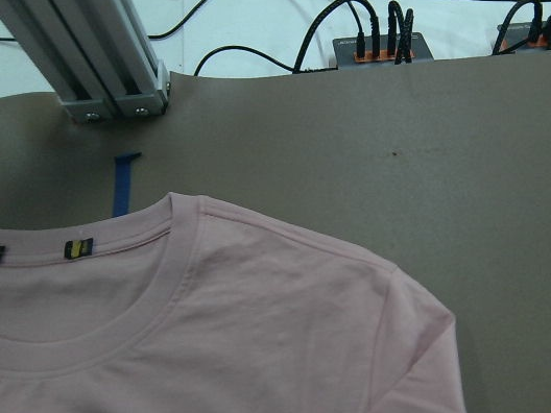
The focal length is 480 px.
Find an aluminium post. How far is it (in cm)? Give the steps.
Position in the image: (84, 50)
Endpoints: (30, 60), (135, 8)
Size in the image = sqrt((135 - 30)^2 + (60 - 8)^2) = 117 px
True size: about 7.0 cm
Depth = focal length * true size / size in the image = 480 * 7.0 / 117 = 28.7 cm
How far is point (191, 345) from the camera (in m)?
0.282
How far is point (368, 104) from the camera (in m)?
0.356
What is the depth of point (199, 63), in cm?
49.8
